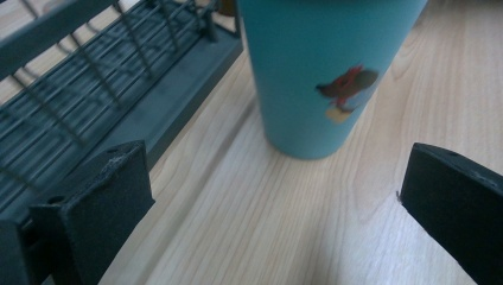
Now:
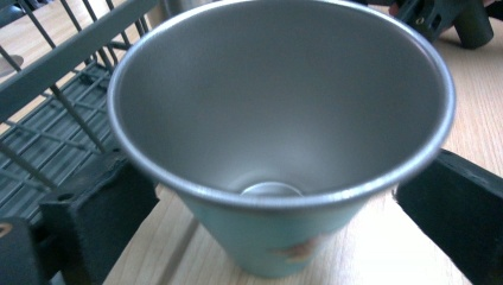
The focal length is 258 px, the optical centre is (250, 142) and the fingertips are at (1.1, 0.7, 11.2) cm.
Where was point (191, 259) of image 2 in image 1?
[239, 145]
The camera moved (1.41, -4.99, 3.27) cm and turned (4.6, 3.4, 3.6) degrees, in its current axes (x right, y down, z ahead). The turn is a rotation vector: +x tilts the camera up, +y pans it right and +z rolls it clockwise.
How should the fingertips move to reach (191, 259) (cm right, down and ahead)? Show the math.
In image 1: (239, 145)
Lens distortion: small
Without the rotation = (239, 145) rotated by (-4.6, -3.4, -3.6) degrees = (224, 167)
Disparity in y = 167 - 259 = -92 px
Pixels from centre = 167 - 142 = 25 px
Depth = (focal length * move down - pixels from centre * move ahead) / disparity = (258 * (-4.99) - 25 * 3.27) / (-92) = (-1287.42 - 81.75) / (-92) = -1369.17 / (-92) = 14.9 cm
Right of the camera = (x - centre x) * depth / focal length = (191 - 250) * 14.9 / 258 = -3.4 cm
Down from the camera = (y - centre y) * depth / focal length = (259 - 142) * 14.9 / 258 = 6.8 cm
Offset = (right, down, depth) - fingertips = (-3.4, 6.8, 14.9) - (1.1, 0.7, 11.2) = (-4.5, 6.1, 3.7) cm
If I closed now, would that point be between the fingertips? no
